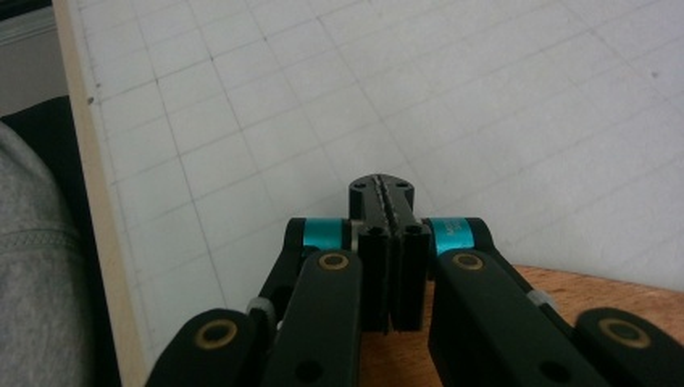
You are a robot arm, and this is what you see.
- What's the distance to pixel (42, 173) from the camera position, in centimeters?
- about 22.7 cm
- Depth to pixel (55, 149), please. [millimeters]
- about 257 mm
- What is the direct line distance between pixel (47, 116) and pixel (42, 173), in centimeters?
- about 8.8 cm
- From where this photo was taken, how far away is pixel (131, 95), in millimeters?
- about 140 mm
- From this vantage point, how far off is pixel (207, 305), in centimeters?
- about 10.6 cm
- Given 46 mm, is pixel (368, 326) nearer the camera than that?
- no
